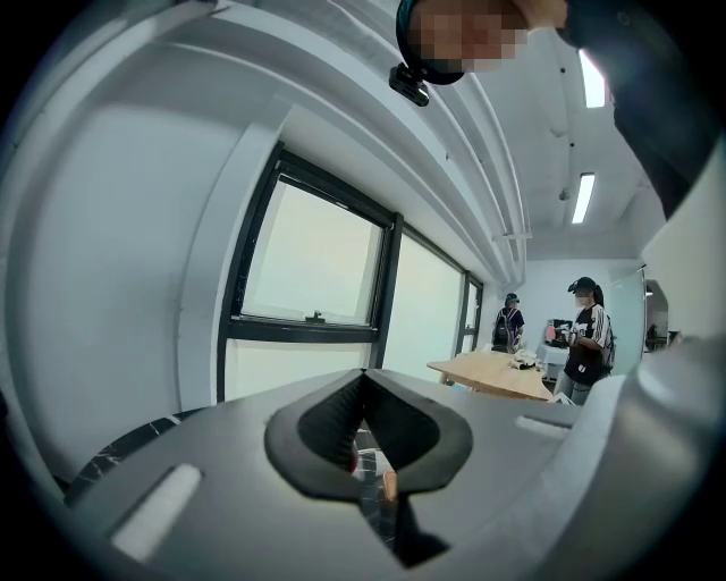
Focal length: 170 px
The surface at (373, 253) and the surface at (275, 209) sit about 67.5 cm from each other.
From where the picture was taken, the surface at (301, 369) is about 86.4 cm away.
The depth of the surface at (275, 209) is 75.9 cm.
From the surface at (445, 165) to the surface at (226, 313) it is 139.3 cm.
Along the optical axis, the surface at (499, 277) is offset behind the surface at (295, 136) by 205.2 cm.
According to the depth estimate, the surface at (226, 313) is 56.4 cm from the camera.
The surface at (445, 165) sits 87.1 cm from the camera.
